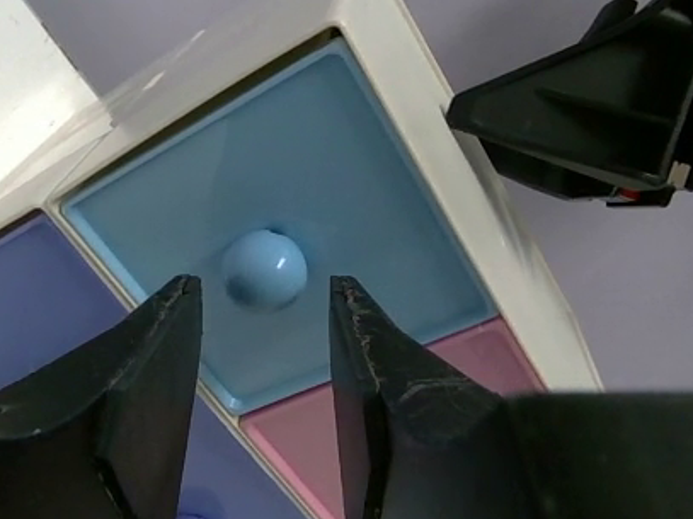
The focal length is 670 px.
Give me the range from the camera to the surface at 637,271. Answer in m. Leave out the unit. 0.471
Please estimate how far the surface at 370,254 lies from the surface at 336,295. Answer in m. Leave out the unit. 0.049
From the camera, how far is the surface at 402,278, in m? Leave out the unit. 0.181
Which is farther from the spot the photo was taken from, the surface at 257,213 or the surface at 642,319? surface at 642,319
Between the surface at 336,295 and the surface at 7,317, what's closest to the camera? surface at 336,295
